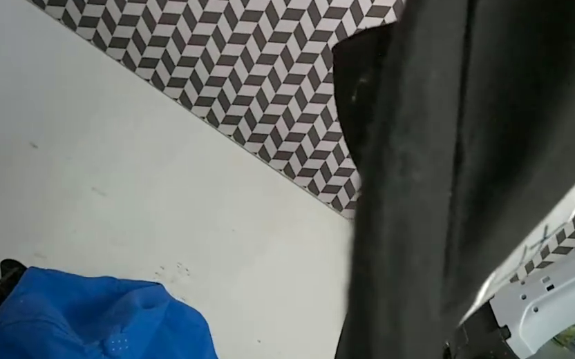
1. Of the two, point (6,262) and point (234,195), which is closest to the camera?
point (6,262)
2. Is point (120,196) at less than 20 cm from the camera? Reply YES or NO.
NO
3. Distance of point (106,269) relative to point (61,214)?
~7.2 cm
